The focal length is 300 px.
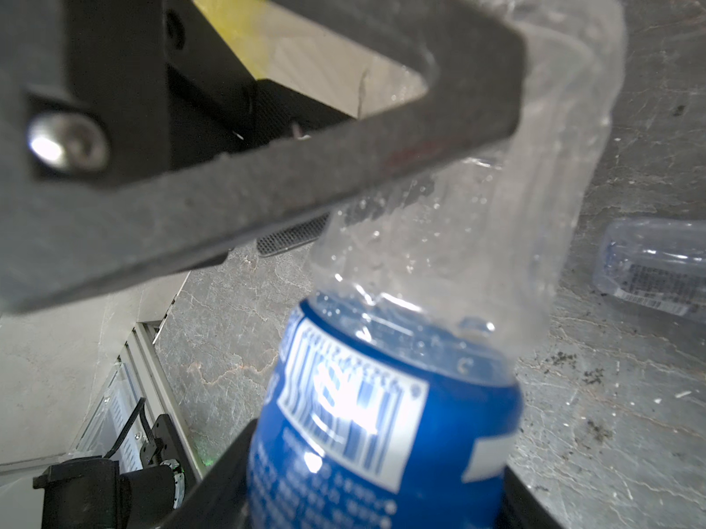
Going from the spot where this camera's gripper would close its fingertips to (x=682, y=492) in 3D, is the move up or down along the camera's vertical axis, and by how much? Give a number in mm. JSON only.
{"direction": "down", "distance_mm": 73}

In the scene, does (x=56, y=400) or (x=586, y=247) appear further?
(x=56, y=400)

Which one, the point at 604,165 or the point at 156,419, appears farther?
the point at 156,419

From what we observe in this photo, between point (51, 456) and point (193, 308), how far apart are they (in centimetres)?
42.5

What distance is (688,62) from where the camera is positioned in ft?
0.712

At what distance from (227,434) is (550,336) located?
37.7 centimetres

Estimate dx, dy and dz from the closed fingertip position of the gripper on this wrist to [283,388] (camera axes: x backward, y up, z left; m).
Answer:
(0.030, 0.026, 0.017)

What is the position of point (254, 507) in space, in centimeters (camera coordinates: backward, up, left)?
(-6.5, -4.9, 2.1)

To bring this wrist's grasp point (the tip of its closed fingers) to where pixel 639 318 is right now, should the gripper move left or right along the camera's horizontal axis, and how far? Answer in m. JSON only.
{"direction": "right", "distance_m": 0.193}

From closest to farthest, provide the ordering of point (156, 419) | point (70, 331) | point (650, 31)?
point (650, 31)
point (156, 419)
point (70, 331)

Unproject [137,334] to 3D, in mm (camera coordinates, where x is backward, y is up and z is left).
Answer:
(-581, -126, 412)

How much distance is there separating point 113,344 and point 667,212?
2.648ft

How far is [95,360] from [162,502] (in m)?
0.349

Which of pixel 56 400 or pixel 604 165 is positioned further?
pixel 56 400

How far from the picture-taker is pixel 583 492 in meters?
0.188

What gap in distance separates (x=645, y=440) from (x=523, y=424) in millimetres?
67

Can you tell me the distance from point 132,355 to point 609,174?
2.427ft

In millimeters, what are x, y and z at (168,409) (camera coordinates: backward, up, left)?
(-459, -207, 279)

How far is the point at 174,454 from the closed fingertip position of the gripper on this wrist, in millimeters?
442

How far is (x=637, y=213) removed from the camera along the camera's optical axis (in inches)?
8.29

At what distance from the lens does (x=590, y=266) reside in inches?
8.57

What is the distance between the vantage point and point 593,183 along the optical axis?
0.231 m

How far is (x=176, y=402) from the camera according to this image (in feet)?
1.498

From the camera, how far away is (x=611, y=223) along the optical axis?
21.7 centimetres

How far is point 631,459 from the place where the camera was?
0.180 m

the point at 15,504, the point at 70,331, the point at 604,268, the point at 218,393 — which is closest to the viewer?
the point at 604,268

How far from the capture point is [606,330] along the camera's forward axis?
0.666 ft
